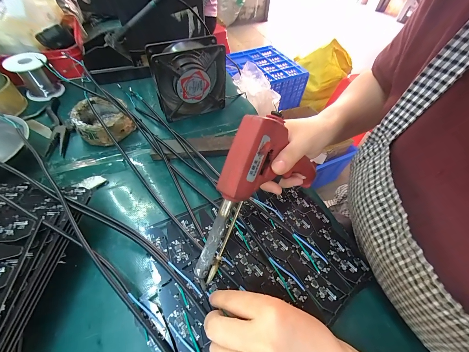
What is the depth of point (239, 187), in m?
0.19
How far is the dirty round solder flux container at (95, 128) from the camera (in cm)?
36.4
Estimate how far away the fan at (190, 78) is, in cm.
38.0
